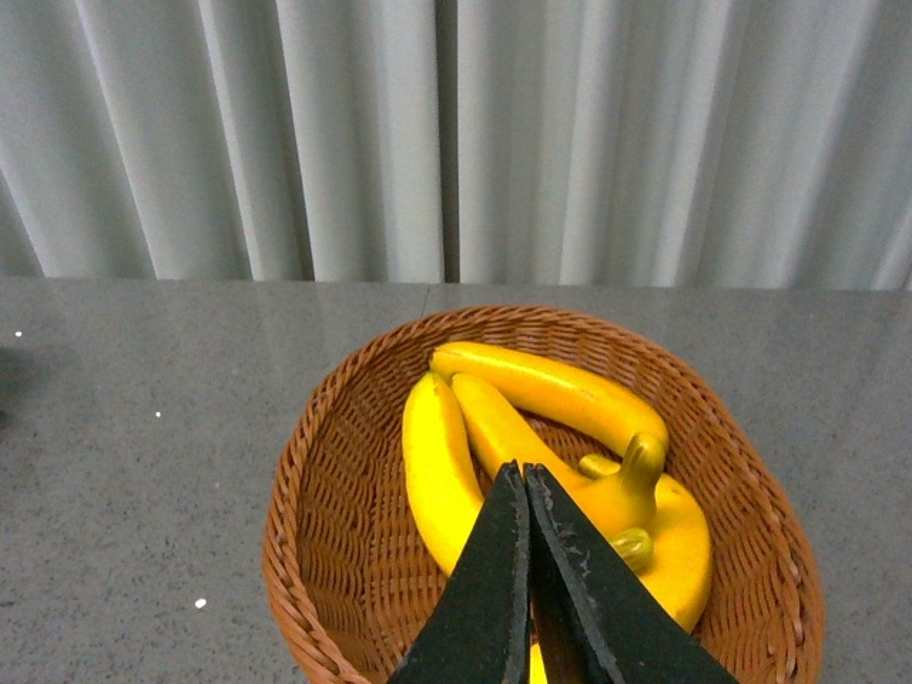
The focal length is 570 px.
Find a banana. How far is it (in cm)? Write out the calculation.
Location: (549, 388)
Endpoints: (442, 343), (668, 440)
Apparent size = √((668 − 442)² + (440 − 343)²) = 246 px
True size ≈ 17.3 cm
Distance = focal length × true size / apparent size = 570 × 17.3 / 246 = 40.1 cm
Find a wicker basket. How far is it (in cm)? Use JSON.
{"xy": [356, 583], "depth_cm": 29.5}
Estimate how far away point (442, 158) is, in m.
0.620
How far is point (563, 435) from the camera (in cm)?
40.7
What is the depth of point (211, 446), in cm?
41.2
